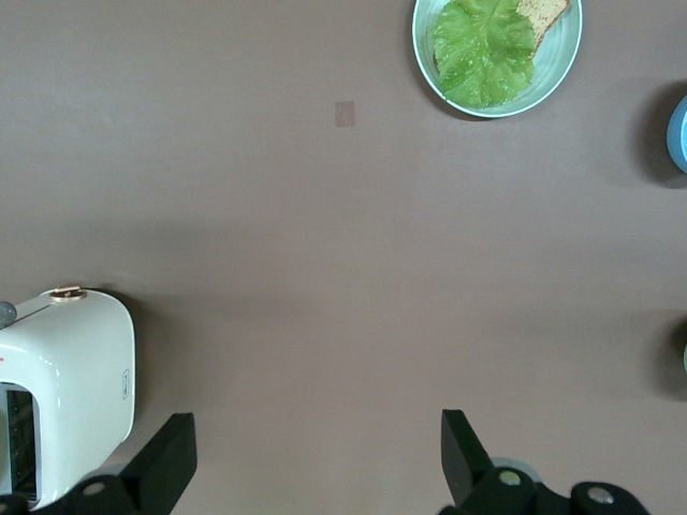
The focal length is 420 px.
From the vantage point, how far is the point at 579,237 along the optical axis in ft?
1.824

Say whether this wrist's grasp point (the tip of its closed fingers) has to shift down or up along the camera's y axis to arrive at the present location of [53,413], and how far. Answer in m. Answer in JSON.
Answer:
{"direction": "down", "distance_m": 0.094}

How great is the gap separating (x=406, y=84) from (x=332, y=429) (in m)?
0.485

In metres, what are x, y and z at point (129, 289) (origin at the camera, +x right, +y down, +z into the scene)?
(-0.294, 0.037, 0.560)

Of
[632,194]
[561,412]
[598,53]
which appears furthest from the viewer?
[561,412]

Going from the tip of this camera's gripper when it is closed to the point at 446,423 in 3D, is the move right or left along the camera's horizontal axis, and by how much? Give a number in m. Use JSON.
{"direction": "right", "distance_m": 0.044}

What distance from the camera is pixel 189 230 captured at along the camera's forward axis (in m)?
0.544

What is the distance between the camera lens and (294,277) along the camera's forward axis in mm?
561

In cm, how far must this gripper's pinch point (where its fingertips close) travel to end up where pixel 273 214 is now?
40.6

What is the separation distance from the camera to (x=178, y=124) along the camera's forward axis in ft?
1.698

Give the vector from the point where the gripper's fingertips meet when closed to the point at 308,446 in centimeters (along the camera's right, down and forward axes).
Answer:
(-4.6, 21.1, 44.9)

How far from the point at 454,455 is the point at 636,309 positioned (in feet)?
1.907

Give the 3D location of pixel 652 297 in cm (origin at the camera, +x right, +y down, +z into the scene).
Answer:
(42.5, 5.0, 57.4)

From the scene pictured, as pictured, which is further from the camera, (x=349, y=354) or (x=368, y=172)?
(x=349, y=354)

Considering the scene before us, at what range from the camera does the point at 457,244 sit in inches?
21.86

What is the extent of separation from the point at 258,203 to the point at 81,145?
0.767ft

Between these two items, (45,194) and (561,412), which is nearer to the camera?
(45,194)

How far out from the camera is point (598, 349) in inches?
23.16

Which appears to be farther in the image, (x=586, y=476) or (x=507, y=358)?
(x=586, y=476)

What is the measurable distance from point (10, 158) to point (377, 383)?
1.857ft

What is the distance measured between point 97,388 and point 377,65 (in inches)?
20.17

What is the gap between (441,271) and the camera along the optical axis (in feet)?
1.846

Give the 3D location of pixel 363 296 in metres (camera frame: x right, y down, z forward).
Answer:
(0.022, 0.047, 0.568)

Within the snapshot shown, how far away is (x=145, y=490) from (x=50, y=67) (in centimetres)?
58.0

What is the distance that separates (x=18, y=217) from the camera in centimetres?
53.9

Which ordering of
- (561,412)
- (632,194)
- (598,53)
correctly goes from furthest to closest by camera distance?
1. (561,412)
2. (632,194)
3. (598,53)

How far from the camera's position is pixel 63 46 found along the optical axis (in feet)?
1.638
